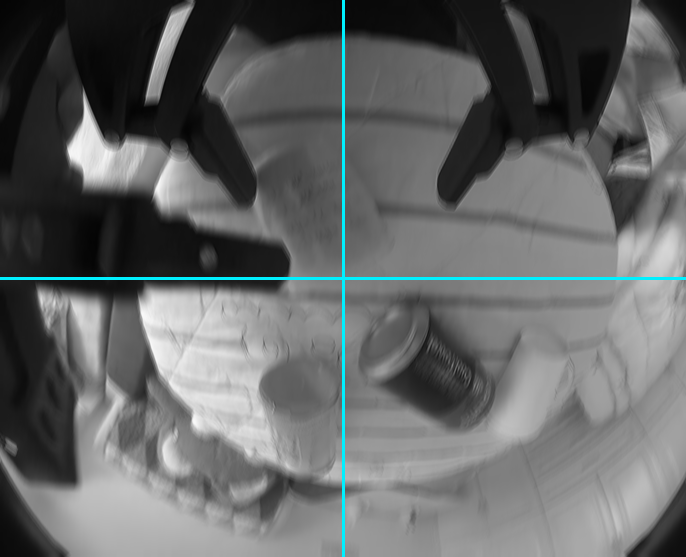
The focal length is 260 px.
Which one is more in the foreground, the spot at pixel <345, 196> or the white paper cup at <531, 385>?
The spot at pixel <345, 196>.
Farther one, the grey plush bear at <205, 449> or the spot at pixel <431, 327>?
The grey plush bear at <205, 449>.
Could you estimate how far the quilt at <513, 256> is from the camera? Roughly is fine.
7 in.
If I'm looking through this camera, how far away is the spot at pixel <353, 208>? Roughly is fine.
5 in.
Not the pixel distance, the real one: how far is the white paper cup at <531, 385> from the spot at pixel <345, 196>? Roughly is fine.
9 in.
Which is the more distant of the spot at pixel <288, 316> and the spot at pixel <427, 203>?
The spot at pixel <288, 316>.
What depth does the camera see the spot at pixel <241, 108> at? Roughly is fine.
6 in.
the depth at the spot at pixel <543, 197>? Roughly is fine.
6 in.
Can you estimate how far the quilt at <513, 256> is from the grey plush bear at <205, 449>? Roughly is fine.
34 in.
